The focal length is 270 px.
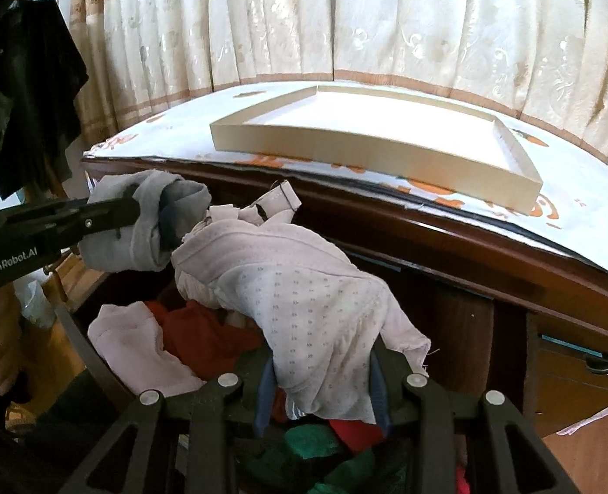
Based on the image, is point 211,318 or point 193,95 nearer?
point 211,318

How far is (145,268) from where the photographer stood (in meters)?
0.159

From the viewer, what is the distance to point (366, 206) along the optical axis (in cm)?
17.4

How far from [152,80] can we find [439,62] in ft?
3.514

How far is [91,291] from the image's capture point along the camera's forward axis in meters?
0.218

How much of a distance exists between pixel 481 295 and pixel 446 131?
21.3 cm

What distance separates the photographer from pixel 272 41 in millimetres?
623

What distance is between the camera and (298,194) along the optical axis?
193 mm

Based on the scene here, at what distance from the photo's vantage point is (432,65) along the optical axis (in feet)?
1.619

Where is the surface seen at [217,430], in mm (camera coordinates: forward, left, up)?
(54, 23, -46)

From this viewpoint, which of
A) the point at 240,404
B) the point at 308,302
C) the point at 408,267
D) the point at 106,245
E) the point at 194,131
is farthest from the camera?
the point at 194,131

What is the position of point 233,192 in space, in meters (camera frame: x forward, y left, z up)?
(0.230, 0.063, 0.049)

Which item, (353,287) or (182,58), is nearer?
(353,287)

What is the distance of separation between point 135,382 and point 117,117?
1.565m

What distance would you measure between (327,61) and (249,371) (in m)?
0.777

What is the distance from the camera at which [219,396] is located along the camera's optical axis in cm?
6.7

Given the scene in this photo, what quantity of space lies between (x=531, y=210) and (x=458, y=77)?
0.549 metres

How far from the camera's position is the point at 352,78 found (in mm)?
620

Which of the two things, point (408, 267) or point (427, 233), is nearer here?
point (427, 233)

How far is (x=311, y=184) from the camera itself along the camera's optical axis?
0.633 ft

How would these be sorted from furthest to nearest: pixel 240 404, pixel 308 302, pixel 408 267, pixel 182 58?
1. pixel 182 58
2. pixel 408 267
3. pixel 308 302
4. pixel 240 404

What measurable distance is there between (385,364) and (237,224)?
0.263 ft

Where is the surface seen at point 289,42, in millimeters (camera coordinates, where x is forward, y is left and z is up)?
(607, 51, 593)
